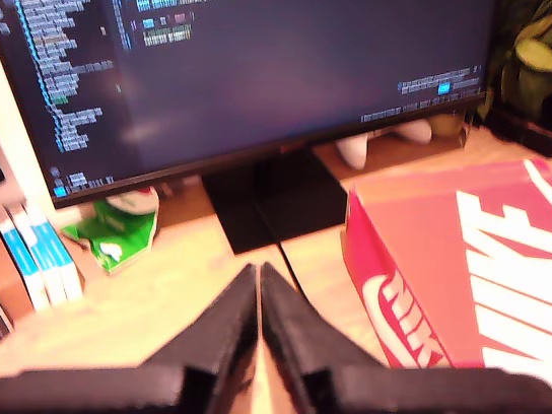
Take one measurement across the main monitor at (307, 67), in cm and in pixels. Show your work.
True size ~ 55.1 cm
Opposite edges: (3, 67), (485, 67)
Size in pixels = 485 - 3 = 482 px
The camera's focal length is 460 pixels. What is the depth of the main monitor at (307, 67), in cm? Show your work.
Distance from the camera = focal length * true size / size in pixels = 460 * 55.1 / 482 = 52.6 cm
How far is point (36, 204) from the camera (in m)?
0.61
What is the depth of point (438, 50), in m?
0.55
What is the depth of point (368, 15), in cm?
50.6
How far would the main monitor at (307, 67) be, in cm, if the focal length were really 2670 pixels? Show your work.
Distance from the camera = focal length * true size / size in pixels = 2670 * 55.1 / 482 = 305.2 cm
